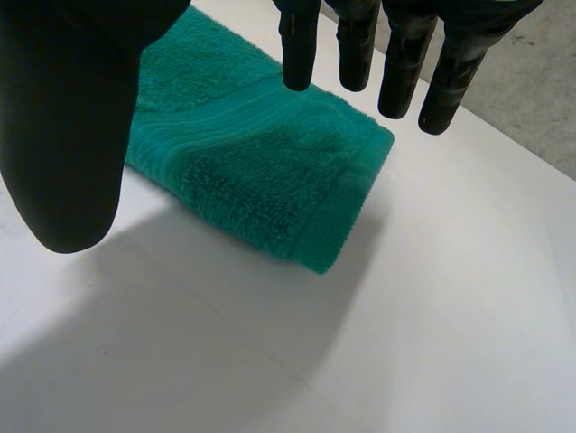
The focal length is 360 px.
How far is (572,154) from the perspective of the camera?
1.678 ft

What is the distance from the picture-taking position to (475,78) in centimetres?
52.1

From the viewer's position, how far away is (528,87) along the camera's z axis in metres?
0.498

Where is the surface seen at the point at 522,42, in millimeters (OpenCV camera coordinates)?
(317, -235, 478)

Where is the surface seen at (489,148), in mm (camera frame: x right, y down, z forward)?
(254, -86, 447)

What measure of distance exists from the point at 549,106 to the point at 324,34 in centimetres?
33.2

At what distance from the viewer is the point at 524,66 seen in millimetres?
489

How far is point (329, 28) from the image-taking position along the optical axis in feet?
1.745

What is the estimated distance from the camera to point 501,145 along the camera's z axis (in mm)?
475

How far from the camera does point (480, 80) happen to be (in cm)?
51.9

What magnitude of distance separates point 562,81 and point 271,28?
1.304 ft

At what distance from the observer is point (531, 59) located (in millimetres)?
483

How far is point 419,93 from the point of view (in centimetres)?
49.4

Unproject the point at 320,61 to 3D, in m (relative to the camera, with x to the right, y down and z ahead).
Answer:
(0.040, -0.190, 0.434)

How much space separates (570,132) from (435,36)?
0.767 feet
